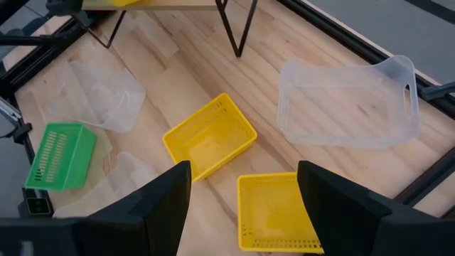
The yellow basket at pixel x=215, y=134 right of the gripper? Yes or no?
no
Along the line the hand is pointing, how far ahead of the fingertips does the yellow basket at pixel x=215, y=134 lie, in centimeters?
The yellow basket at pixel x=215, y=134: 35.0 centimetres.
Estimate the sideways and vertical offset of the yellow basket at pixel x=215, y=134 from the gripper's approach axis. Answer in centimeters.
The gripper should go 3.1 centimetres left and 12.2 centimetres down.
